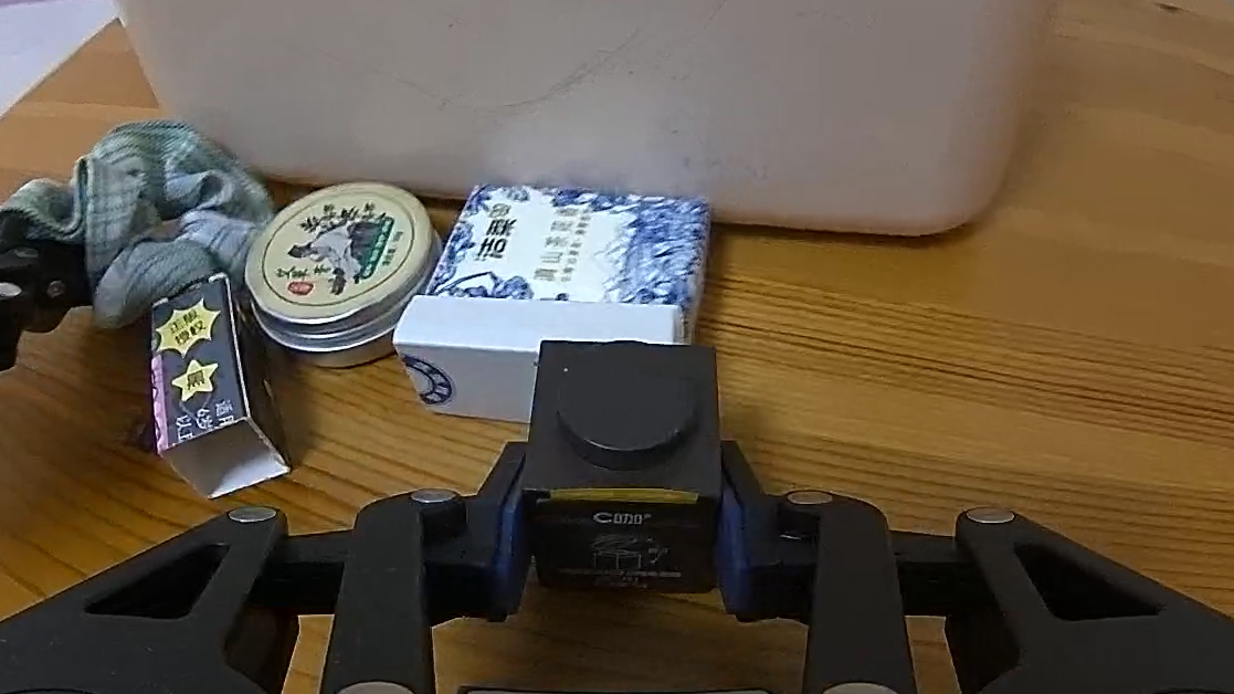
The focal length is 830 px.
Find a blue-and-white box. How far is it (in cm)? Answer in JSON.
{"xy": [533, 267], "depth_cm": 19.1}
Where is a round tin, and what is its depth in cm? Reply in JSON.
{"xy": [337, 267], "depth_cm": 19.8}
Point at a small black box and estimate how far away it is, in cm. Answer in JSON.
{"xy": [625, 422], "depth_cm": 11.6}
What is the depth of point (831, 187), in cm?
20.3
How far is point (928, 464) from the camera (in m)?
0.172
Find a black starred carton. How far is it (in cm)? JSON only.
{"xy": [214, 407], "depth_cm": 16.6}
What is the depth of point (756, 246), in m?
0.226
